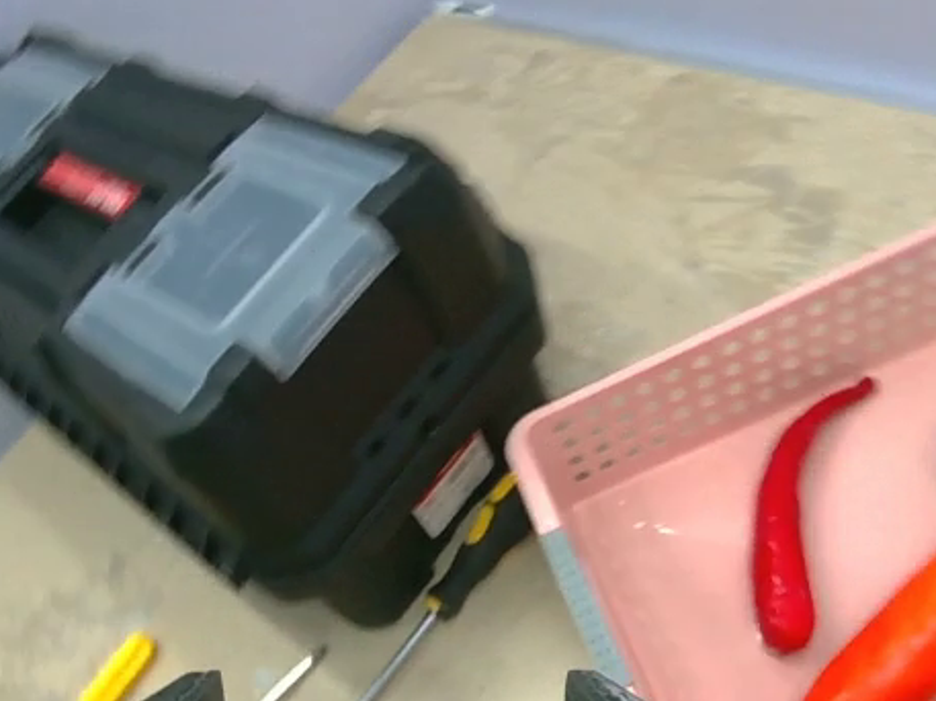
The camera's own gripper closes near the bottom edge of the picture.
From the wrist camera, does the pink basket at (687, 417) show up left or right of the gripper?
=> Right
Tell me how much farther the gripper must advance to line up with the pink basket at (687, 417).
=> 27.8 cm
